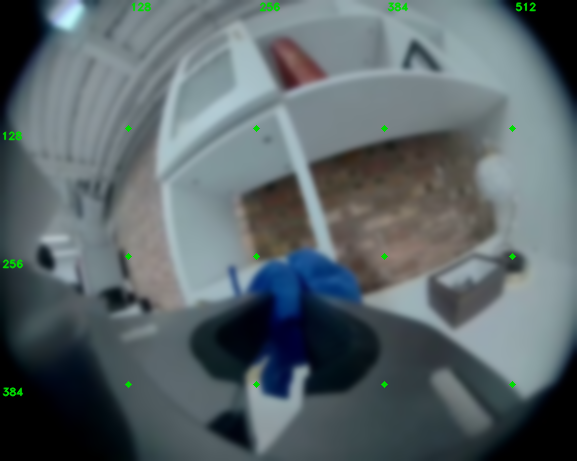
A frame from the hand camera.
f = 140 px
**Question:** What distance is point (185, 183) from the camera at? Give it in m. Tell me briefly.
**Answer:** The distance from the camera to point (185, 183) is 0.252 meters.

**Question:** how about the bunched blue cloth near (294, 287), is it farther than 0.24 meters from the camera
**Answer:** No

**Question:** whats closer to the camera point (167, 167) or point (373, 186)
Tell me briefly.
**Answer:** Of the two, point (167, 167) and point (373, 186), the one nearest the camera is point (167, 167).

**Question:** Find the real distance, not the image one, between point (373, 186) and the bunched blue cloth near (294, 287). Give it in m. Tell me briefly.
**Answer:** Point (373, 186) and the bunched blue cloth near (294, 287) sit about 0.440 meters from each other.

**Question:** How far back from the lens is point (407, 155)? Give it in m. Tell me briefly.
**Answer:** Measured from the camera, point (407, 155) is 0.354 meters away.

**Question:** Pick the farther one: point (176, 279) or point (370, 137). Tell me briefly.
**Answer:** Of point (176, 279) and point (370, 137), the one sitting further away is point (176, 279).

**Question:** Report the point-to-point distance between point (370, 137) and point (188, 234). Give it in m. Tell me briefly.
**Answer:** Measured point to point, point (370, 137) and point (188, 234) are 0.519 meters apart.

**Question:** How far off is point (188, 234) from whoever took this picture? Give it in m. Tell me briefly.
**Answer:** The camera is separated from point (188, 234) by 0.253 meters.

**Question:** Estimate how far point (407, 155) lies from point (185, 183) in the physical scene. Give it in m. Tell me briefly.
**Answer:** The direct distance between point (185, 183) and point (407, 155) works out to 0.672 meters.

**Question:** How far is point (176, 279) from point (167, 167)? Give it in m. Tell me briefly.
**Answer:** The distance separating point (176, 279) and point (167, 167) is roughly 0.820 meters.

